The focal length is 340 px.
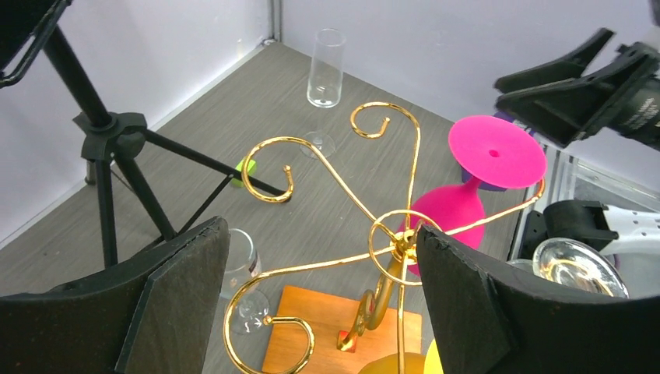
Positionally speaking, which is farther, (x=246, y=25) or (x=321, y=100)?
(x=246, y=25)

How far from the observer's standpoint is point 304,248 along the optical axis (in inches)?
22.29

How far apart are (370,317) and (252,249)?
0.424 feet

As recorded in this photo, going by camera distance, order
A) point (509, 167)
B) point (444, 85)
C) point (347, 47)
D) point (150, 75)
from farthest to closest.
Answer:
point (347, 47) → point (444, 85) → point (150, 75) → point (509, 167)

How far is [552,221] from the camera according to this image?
1.694 ft

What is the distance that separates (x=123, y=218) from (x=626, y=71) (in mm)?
680

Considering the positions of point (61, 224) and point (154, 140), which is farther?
point (61, 224)

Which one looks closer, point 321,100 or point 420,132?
point 321,100

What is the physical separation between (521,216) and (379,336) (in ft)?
1.262

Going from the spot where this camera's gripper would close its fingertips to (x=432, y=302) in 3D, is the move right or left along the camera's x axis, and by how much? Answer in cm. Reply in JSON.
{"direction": "right", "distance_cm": 4.1}

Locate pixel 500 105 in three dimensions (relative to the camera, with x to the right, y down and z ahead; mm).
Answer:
(179, -86, 350)

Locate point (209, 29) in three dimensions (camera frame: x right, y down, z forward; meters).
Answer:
(-0.257, -0.339, 0.715)

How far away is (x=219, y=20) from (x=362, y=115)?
376 mm

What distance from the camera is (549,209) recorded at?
532mm

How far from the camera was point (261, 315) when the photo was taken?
0.498m

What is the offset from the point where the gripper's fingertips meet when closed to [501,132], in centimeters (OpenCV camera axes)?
(14.4, -6.4, 12.5)

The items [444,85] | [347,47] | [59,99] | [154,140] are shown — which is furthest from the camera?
[347,47]

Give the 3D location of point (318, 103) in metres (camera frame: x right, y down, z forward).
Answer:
(-0.020, -0.147, 0.586)

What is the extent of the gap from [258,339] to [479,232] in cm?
33.9

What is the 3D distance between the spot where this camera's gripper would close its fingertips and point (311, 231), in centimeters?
44.2

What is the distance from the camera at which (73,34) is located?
48.7 centimetres

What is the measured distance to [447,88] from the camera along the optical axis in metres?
0.796

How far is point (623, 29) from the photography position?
0.569m

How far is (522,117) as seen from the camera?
0.344 m

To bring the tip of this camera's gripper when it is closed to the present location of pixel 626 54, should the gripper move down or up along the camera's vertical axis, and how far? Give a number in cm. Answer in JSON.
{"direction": "up", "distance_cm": 13.4}

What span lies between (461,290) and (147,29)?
2.236ft

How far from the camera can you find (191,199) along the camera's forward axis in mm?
596
